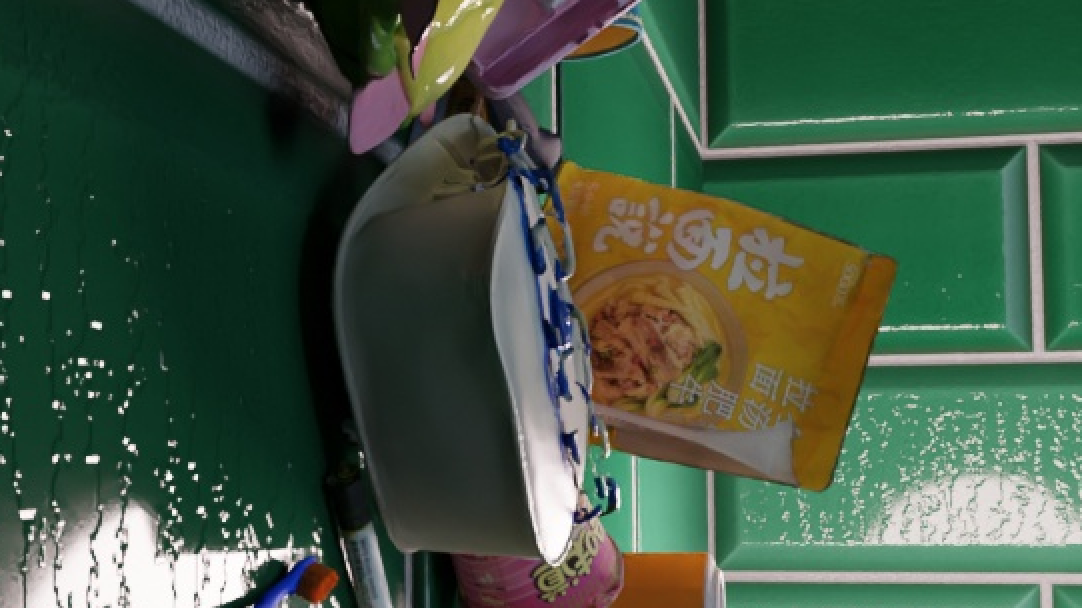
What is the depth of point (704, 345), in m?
1.095
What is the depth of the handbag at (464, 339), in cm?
85.2
